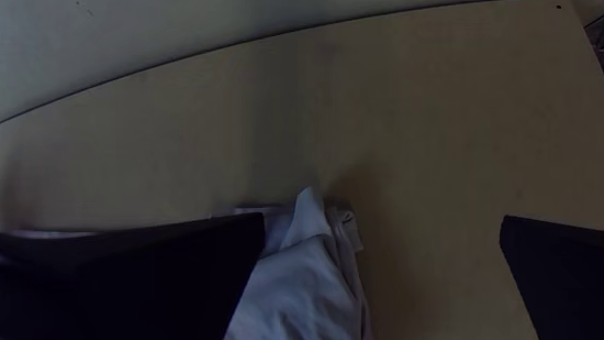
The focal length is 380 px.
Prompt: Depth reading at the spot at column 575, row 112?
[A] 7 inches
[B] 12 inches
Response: B

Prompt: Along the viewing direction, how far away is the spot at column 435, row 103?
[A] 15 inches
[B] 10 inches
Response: A

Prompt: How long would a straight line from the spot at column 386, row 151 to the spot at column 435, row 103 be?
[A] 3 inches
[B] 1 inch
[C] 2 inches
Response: A

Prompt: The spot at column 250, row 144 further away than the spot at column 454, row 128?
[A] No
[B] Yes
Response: B

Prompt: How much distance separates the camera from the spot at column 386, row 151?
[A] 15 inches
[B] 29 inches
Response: A

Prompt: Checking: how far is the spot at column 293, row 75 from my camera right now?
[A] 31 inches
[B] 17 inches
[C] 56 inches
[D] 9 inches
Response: B

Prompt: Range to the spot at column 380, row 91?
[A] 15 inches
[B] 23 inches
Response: A

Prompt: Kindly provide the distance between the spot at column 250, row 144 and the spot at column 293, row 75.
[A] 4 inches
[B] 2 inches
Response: A

